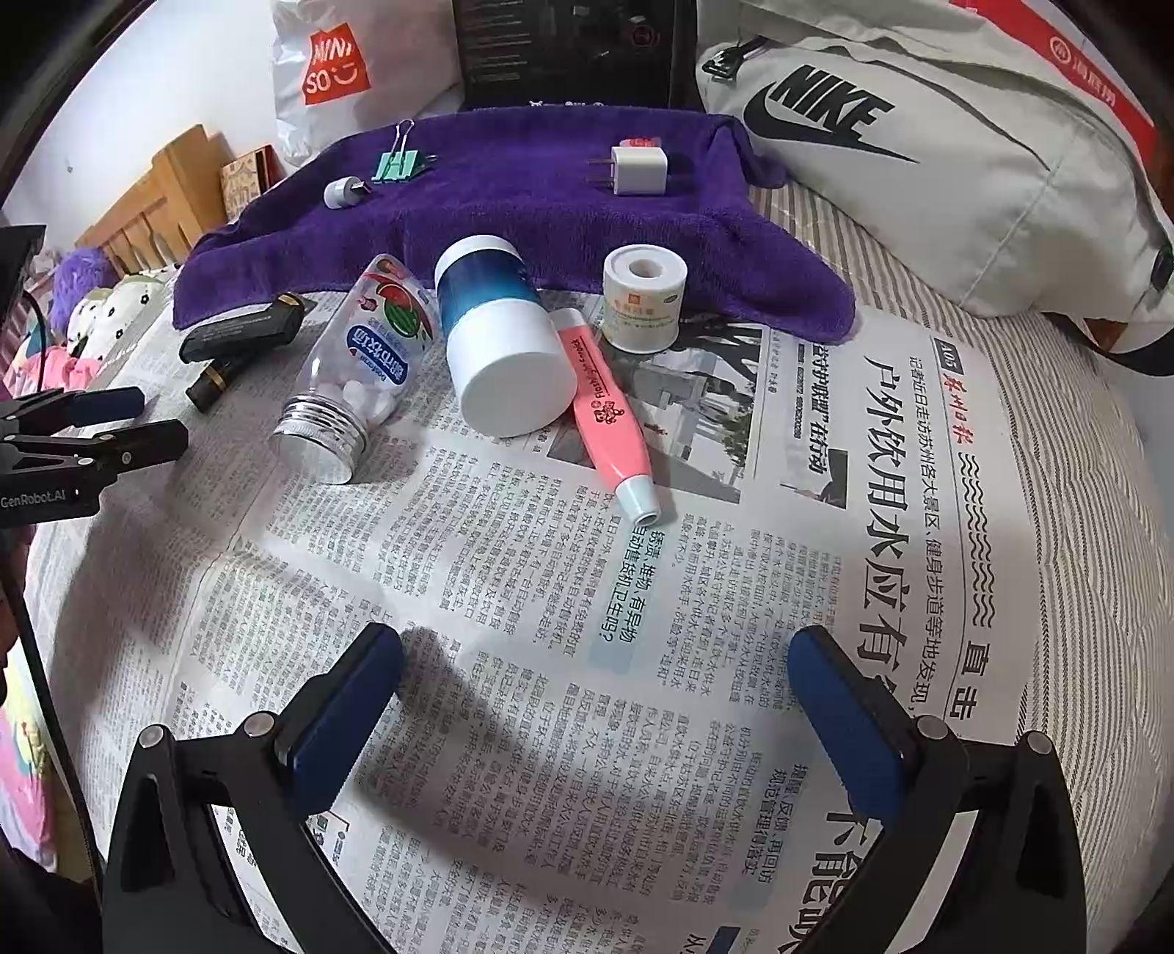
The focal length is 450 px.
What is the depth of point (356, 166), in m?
0.266
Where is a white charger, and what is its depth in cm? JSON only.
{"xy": [638, 169], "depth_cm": 19.7}
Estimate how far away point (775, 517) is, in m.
0.125
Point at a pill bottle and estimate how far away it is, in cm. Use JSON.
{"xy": [360, 366], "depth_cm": 12.6}
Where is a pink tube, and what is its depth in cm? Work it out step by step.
Position in the image: (604, 410)
Endpoints: (577, 428), (630, 407)
Apparent size = sqrt((630 - 577)^2 + (428 - 407)^2) = 57 px
Real size ≈ 1.7 cm
Distance = focal length * real size / apparent size = 450 * 1.7 / 57 = 13.4 cm
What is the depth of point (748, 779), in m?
0.087
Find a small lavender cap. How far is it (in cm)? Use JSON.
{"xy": [340, 191], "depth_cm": 21.9}
